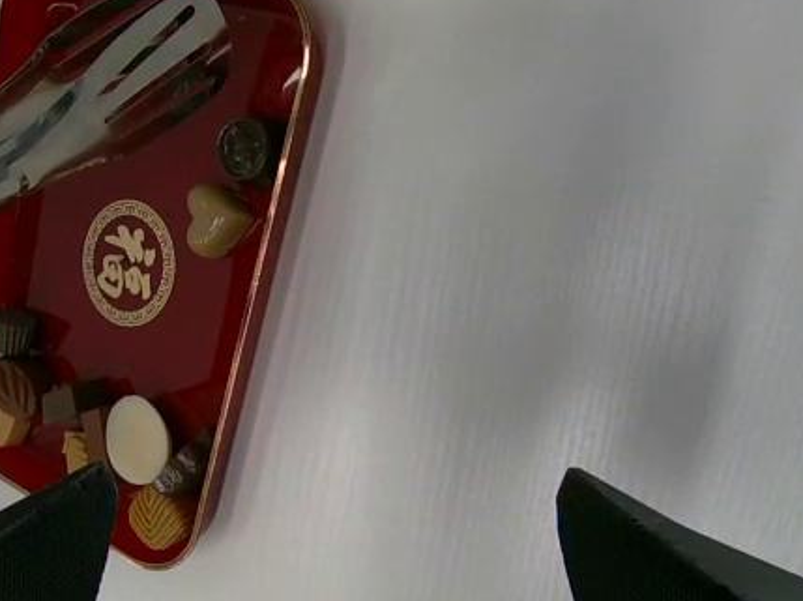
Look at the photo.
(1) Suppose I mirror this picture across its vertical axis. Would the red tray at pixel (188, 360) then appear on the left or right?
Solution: Right.
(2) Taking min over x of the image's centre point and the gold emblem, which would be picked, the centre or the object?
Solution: The object.
